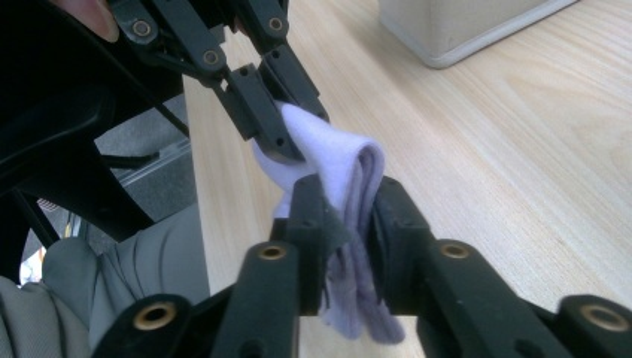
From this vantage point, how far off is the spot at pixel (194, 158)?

0.281m

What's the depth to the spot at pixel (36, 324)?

0.275m

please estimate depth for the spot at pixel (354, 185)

0.087m

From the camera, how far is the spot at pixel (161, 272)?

0.305m

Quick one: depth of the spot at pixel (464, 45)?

0.240m

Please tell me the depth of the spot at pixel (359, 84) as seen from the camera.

0.266m

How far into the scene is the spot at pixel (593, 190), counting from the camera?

0.168m

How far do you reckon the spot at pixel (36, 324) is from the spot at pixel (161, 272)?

0.104m

